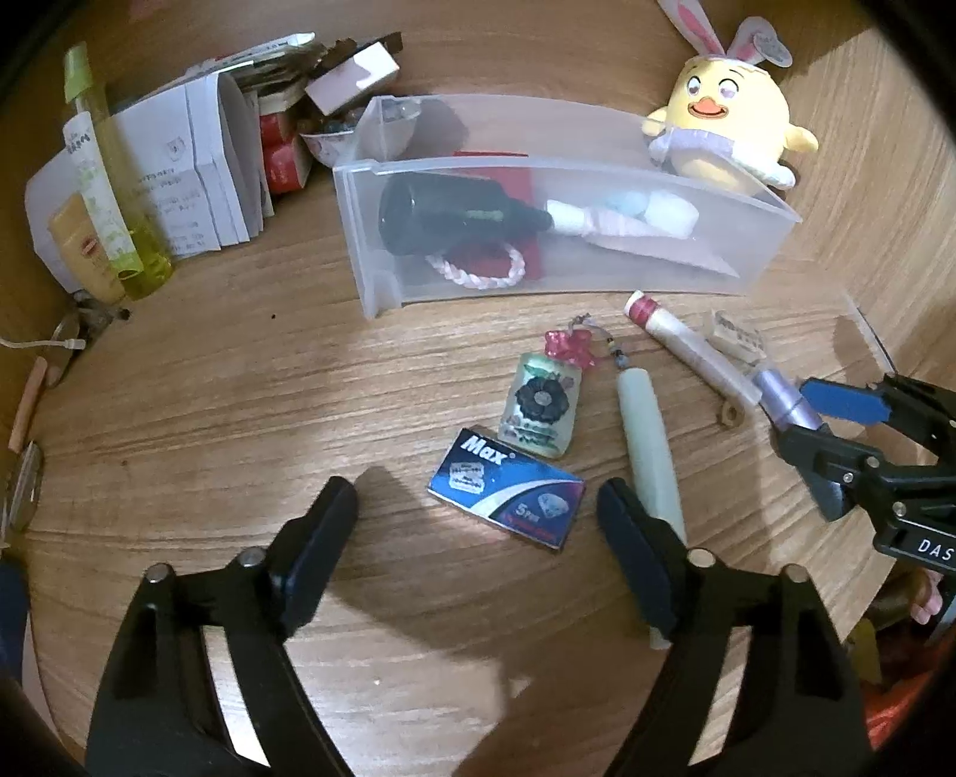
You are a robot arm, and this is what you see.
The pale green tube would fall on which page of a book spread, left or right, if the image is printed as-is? Right
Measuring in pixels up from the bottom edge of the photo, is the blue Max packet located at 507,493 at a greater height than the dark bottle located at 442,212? No
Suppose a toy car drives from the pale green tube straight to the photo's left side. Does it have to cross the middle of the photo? Yes
